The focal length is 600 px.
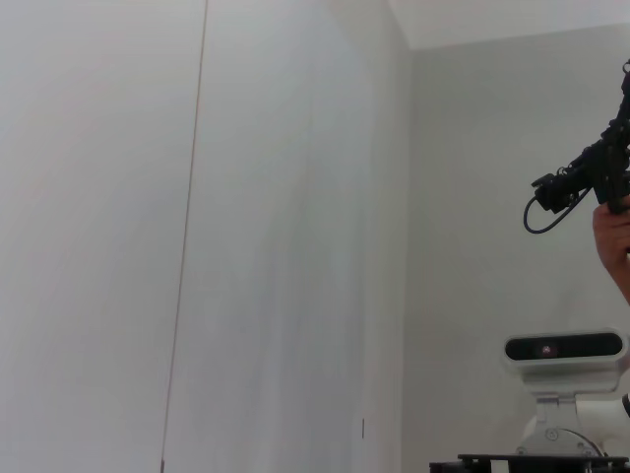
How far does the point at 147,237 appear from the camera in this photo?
2.185ft

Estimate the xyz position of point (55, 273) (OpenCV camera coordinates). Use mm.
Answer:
(-229, 31, 547)

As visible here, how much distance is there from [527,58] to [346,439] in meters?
1.257

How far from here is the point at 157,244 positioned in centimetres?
68.0

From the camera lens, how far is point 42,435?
1.735 feet

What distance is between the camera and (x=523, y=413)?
1603mm

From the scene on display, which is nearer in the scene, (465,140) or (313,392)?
(313,392)

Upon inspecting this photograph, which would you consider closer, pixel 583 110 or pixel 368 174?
pixel 368 174

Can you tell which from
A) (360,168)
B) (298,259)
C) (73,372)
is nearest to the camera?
(73,372)

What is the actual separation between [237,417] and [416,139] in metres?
1.246

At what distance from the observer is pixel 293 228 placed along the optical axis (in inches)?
40.63

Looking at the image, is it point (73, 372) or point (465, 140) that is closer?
point (73, 372)

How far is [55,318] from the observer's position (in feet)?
1.789

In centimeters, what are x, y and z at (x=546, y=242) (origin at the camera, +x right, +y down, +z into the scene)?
(66.5, 1.1, 168.6)

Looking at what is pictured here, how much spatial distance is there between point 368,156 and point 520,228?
55.2 centimetres

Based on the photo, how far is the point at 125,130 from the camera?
2.097 ft

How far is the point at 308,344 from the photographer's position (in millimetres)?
1080

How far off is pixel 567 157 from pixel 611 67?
0.296 metres

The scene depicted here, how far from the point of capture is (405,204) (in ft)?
5.872

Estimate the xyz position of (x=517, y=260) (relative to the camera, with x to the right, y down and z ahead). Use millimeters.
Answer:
(588, 61, 1698)

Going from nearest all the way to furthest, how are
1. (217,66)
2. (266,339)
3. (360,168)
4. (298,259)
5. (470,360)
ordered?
(217,66)
(266,339)
(298,259)
(360,168)
(470,360)

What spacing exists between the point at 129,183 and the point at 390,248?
1068 millimetres

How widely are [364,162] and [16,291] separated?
1014mm
